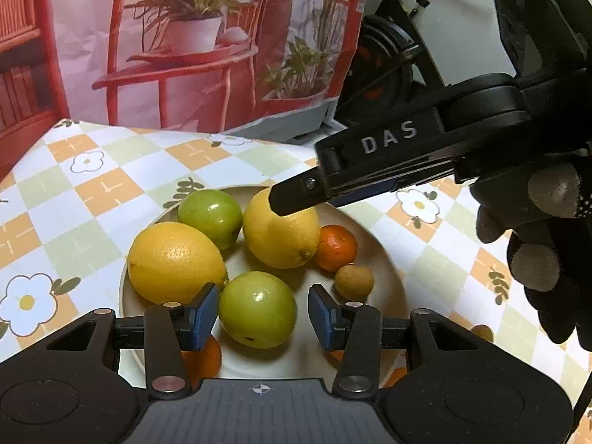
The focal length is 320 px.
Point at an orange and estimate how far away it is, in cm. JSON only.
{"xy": [337, 247], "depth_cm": 23.3}
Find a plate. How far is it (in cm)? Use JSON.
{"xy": [302, 356], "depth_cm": 19.5}
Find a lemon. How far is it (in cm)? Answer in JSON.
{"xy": [172, 259], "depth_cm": 17.8}
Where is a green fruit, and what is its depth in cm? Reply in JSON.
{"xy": [257, 305], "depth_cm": 17.1}
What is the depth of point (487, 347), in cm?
6.3
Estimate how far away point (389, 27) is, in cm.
101.4
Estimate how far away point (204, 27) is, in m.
0.637
